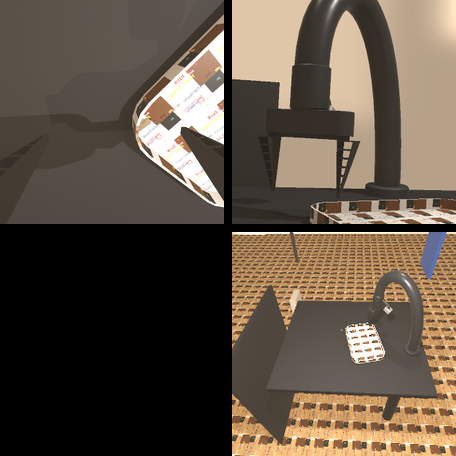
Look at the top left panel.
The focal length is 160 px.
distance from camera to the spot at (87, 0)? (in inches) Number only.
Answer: 4.6
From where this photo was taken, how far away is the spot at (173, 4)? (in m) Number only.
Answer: 0.119
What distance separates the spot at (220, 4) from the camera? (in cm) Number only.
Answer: 11.9
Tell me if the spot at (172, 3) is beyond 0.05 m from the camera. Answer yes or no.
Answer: Yes.
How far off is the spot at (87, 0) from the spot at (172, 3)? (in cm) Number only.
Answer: 6.5
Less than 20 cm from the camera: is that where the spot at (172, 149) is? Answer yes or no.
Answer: Yes.
